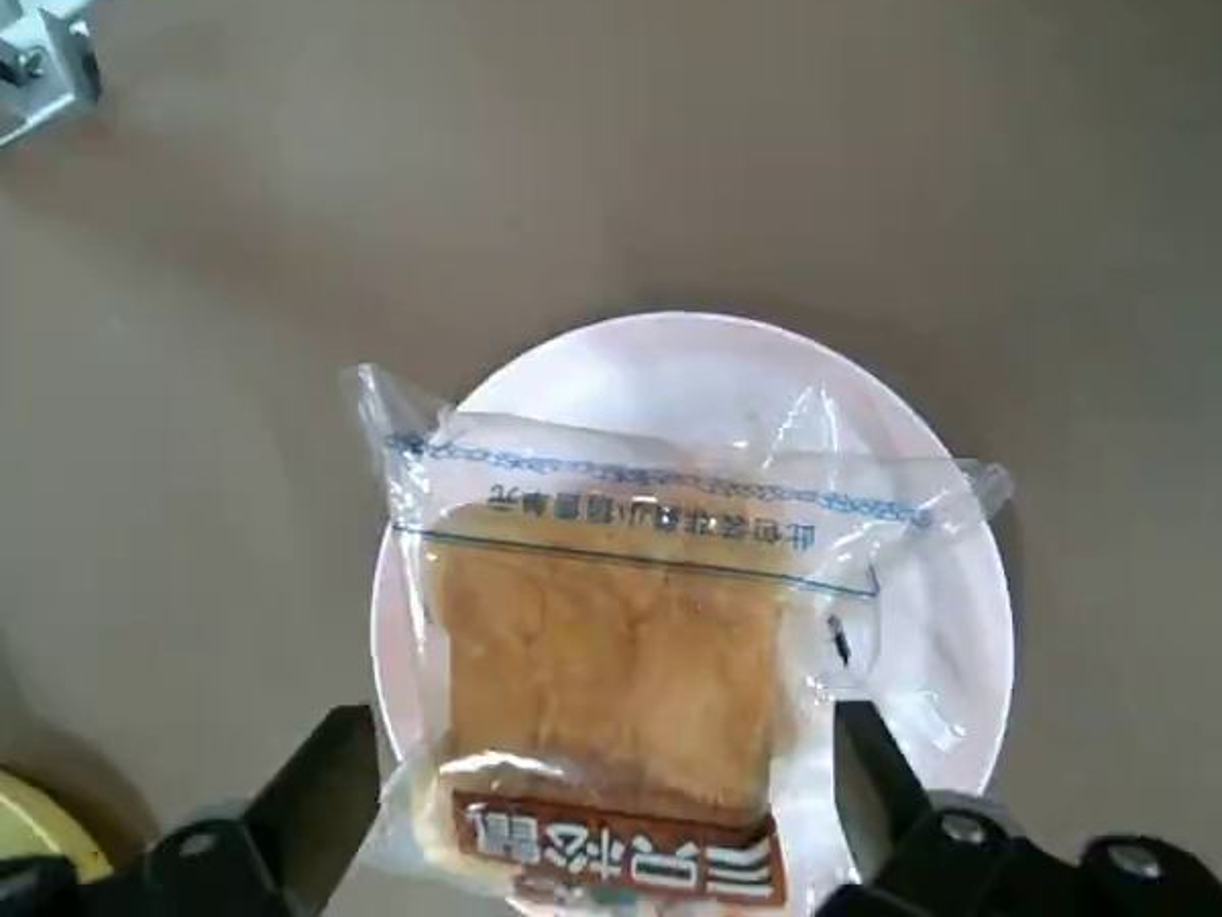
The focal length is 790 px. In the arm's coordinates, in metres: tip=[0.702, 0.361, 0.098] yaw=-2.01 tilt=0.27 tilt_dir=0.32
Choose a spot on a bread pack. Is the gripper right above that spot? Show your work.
Bread pack: at (612, 671)
Spot straight below the gripper: (635, 681)
Error right in the picture ≈ -0.005 m
Error up in the picture ≈ 0.002 m
Picture right, in the arm's axes = (cos(yaw), sin(yaw)) = (cos(-2.01), sin(-2.01)) = (-0.425, -0.905)
Picture up, in the arm's axes = (-sin(yaw), cos(yaw)) = (0.905, -0.425)
Move = error right * picture right + error up * picture up = -0.005 * (-0.425, -0.905) + 0.002 * (0.905, -0.425) = (0.004, 0.004) m
New position = tip + move = (0.702, 0.361) + (0.004, 0.004) = (0.706, 0.365) m
Length of the move = sqrt(0.004^2 + 0.004^2) = 0.006 m
Lined up (within 0.02 m)? 0.006 < 0.02, so yes
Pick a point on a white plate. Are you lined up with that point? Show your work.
White plate: at (966, 642)
Spot straight below the gripper: (635, 681)
Error right in the picture ≈ 0.079 m
Error up in the picture ≈ 0.001 m
Picture right, in the arm's axes = (cos(yaw), sin(yaw)) = (cos(-2.01), sin(-2.01)) = (-0.425, -0.905)
Picture up, in the arm's axes = (-sin(yaw), cos(yaw)) = (0.905, -0.425)
Move = error right * picture right + error up * picture up = 0.079 * (-0.425, -0.905) + 0.001 * (0.905, -0.425) = (-0.033, -0.072) m
New position = tip + move = (0.702, 0.361) + (-0.033, -0.072) = (0.669, 0.289) m
Length of the move = sqrt((-0.033)^2 + (-0.072)^2) = 0.079 m
Lined up (within 0.02 m)? 0.079 >= 0.02, so no
